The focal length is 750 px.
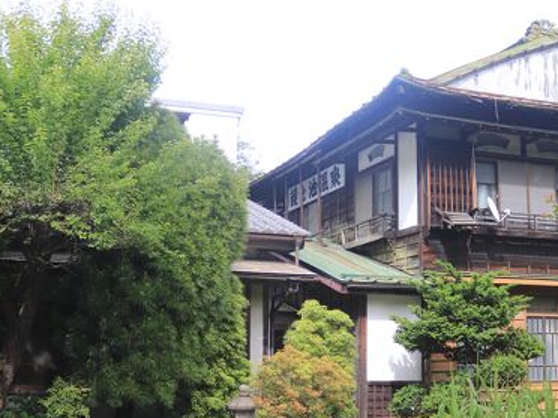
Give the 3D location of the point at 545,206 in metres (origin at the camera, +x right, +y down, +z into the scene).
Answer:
(5.96, -0.06, 16.86)

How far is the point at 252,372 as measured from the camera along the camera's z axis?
11.7 meters

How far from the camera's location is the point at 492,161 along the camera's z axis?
16276mm

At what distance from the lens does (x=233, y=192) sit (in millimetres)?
11140

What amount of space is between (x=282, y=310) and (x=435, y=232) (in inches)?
140

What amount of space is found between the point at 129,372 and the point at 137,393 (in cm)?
30

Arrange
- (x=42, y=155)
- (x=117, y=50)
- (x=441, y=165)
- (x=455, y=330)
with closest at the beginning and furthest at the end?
(x=42, y=155) < (x=117, y=50) < (x=455, y=330) < (x=441, y=165)

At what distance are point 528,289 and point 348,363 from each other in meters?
5.26

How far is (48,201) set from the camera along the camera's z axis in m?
8.66

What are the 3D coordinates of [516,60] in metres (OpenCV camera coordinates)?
(5.52, -3.44, 17.65)

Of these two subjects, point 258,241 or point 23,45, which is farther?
point 258,241

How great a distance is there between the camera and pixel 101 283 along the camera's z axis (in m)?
10.3

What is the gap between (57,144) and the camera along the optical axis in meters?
8.75

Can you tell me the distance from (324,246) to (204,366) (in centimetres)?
775

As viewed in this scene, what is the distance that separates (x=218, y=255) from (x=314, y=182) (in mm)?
10163

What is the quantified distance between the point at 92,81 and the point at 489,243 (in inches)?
363

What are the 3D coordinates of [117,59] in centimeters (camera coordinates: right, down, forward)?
(-213, -197, 995)

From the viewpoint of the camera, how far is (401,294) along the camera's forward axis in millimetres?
14368

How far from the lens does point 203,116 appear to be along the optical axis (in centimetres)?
1947

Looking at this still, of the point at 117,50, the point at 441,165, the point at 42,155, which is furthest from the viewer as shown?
the point at 441,165

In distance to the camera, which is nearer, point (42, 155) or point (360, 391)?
point (42, 155)

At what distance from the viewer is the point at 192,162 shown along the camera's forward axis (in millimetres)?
10840

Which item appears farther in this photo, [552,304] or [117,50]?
[552,304]
